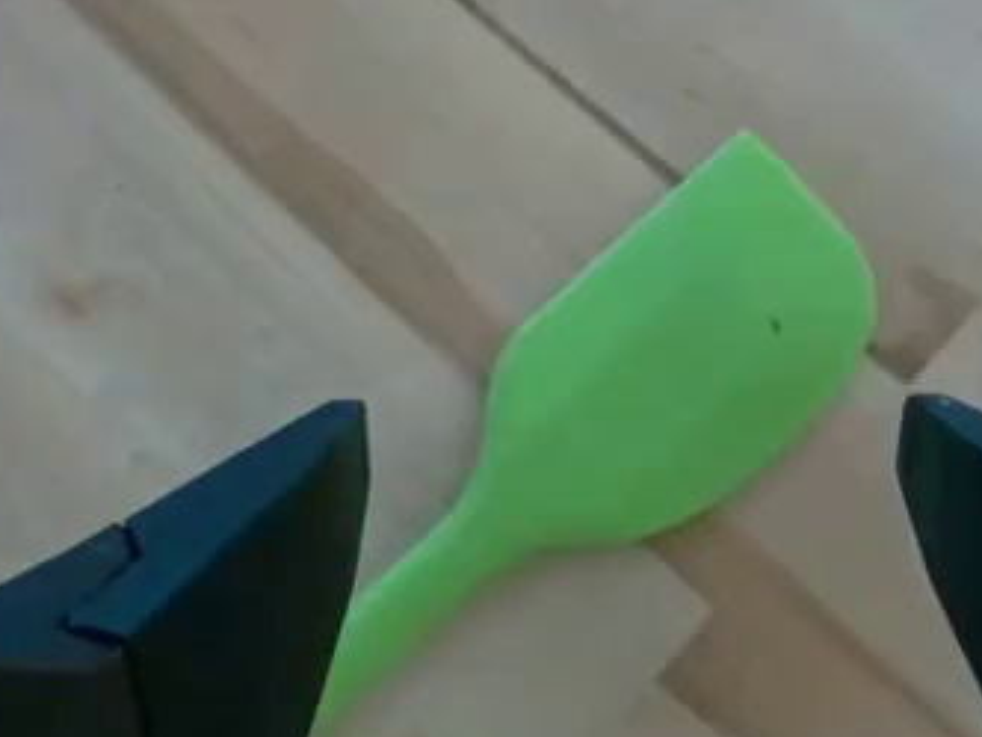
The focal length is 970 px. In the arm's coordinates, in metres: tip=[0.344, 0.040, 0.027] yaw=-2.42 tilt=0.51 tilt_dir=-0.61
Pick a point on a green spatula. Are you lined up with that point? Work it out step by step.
Green spatula: at (672, 368)
Spot straight below the gripper: (667, 439)
Offset right in the picture ≈ 0.000 m
Offset up in the picture ≈ 0.011 m
Picture right, in the arm's axes = (cos(yaw), sin(yaw)) = (cos(-2.42), sin(-2.42)) = (-0.751, -0.661)
Picture up, in the arm's axes = (-sin(yaw), cos(yaw)) = (0.661, -0.751)
Move = offset right × picture right + offset up × picture up = 0.000 × (-0.751, -0.661) + 0.011 × (0.661, -0.751) = (0.007, -0.008) m
Target = tip + move = (0.344, 0.040) + (0.007, -0.008) = (0.351, 0.032) m
Length of the move = √(0.007² + (-0.008)²) = 0.011 m
Lined up (within 0.02 m)? 0.011 < 0.02, so yes
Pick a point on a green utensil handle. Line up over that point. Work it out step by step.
Green utensil handle: at (462, 554)
Spot straight below the gripper: (667, 439)
Offset right in the picture ≈ -0.031 m
Offset up in the picture ≈ -0.017 m
Picture right, in the arm's axes = (cos(yaw), sin(yaw)) = (cos(-2.42), sin(-2.42)) = (-0.751, -0.661)
Picture up, in the arm's axes = (-sin(yaw), cos(yaw)) = (0.661, -0.751)
Move = offset right × picture right + offset up × picture up = -0.031 × (-0.751, -0.661) + (-0.017) × (0.661, -0.751) = (0.012, 0.033) m
Target = tip + move = (0.344, 0.040) + (0.012, 0.033) = (0.356, 0.073) m
Length of the move = √(0.012² + 0.033²) = 0.035 m
Lined up before moving (within 0.02 m)? 0.035 ≥ 0.02, so no
